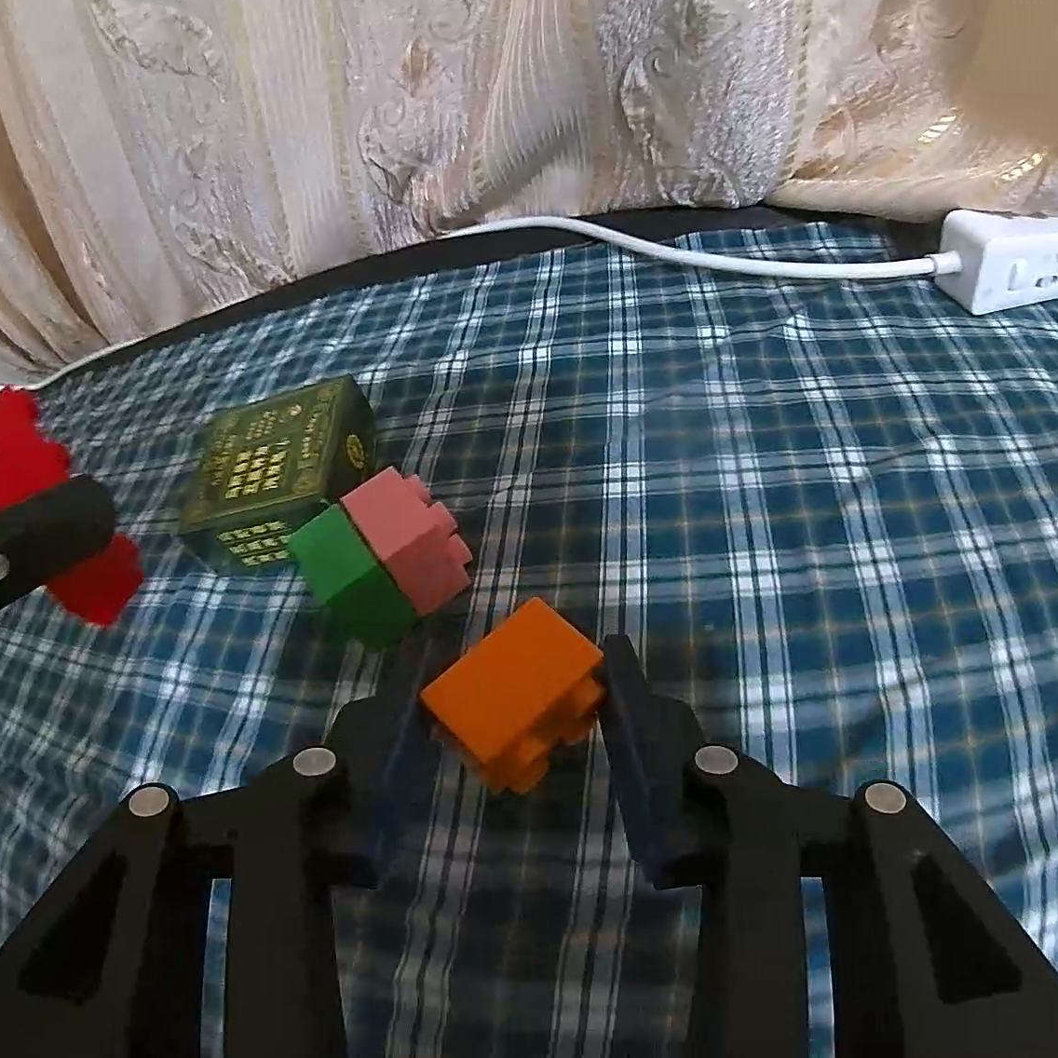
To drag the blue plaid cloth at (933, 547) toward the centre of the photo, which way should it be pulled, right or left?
Left.
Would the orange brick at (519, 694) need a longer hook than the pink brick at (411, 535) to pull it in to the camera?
No.
